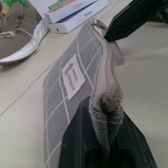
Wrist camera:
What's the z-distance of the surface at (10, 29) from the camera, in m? 0.40 m
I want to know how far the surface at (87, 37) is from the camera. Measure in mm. 171 mm
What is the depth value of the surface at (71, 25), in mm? 432 mm
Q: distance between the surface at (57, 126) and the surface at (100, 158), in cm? 8 cm
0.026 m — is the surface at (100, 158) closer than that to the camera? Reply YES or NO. NO
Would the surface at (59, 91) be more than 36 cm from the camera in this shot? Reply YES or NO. NO
